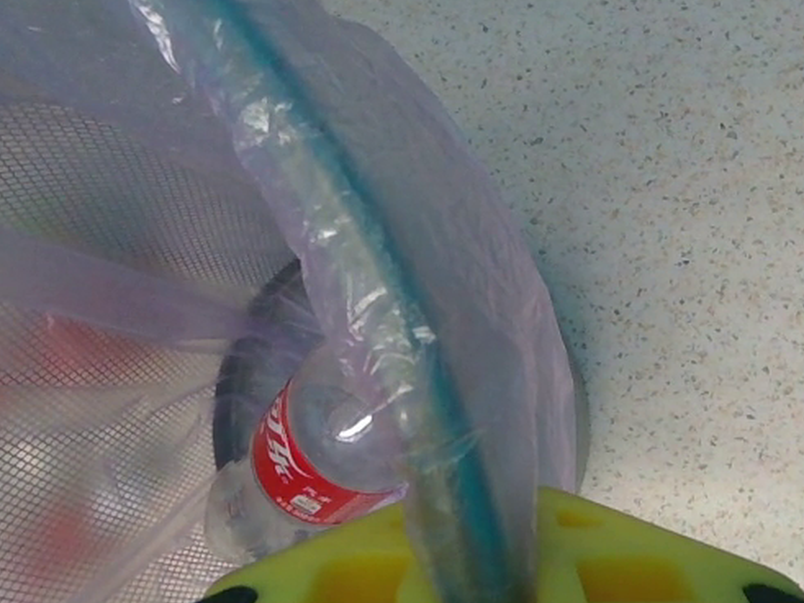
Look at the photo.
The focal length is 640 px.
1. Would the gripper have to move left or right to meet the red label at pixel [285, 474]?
Left.
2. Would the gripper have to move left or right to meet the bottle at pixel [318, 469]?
Left.
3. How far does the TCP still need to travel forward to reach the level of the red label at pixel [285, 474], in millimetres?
108 mm.
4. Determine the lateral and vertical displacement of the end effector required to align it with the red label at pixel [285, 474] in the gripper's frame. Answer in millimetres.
It's 75 mm left and 94 mm down in the gripper's frame.
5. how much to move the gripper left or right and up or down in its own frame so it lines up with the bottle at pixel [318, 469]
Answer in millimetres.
To line the gripper up with the bottle at pixel [318, 469] in its own frame, it should move 61 mm left and 86 mm down.
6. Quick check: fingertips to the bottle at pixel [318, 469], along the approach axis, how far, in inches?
Estimated 4.0 in.
